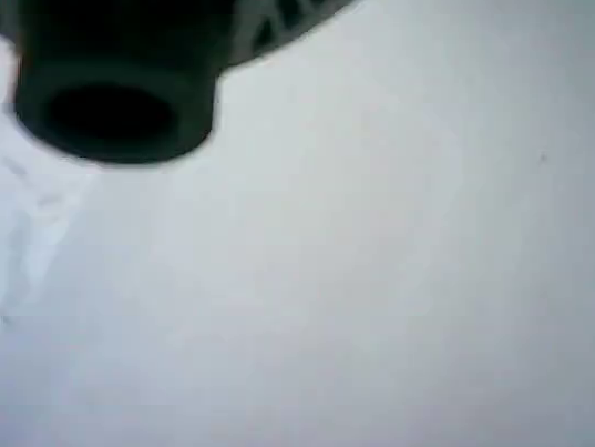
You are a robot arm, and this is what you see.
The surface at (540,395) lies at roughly 27.6 cm from the camera.
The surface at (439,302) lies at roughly 25.9 cm from the camera.
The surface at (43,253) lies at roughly 25.0 cm from the camera.
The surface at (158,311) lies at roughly 26.0 cm from the camera.
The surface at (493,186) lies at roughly 24.1 cm from the camera.
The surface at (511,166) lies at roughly 23.8 cm from the camera.
